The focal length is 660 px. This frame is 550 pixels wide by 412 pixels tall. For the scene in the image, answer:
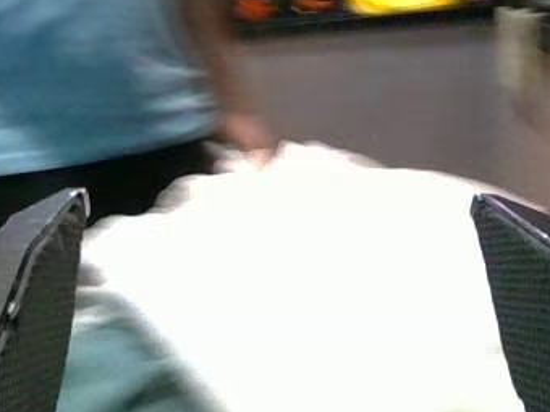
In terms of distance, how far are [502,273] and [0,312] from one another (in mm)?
75

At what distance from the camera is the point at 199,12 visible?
2.535ft

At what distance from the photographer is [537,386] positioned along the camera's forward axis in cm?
9.7

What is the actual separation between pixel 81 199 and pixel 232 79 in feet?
2.378

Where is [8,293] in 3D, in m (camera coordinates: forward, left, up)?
(0.079, 0.032, -0.011)

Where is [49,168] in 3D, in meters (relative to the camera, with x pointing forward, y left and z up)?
(0.599, 0.211, 0.034)

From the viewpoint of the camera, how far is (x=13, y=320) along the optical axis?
77 mm

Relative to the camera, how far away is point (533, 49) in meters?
1.099

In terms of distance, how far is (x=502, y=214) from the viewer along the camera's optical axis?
4.23 inches

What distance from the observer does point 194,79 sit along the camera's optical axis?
74.1 centimetres

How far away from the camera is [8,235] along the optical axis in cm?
8.9

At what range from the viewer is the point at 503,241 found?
0.106m

